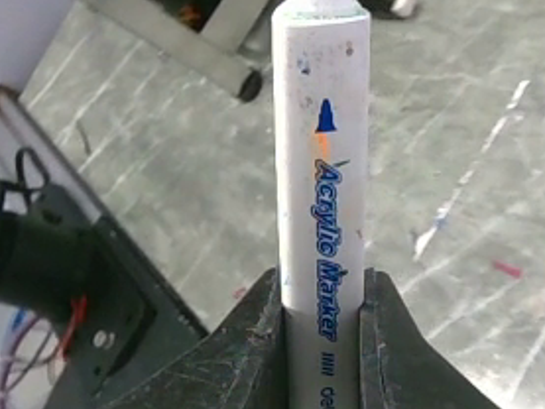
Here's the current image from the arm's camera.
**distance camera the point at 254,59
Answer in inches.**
20.4 in

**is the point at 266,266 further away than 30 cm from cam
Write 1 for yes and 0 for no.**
1

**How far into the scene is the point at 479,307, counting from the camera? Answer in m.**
0.343 m

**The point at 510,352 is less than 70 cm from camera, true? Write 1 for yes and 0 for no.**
1

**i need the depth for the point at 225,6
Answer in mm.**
488 mm

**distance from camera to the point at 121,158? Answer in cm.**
59.9 cm

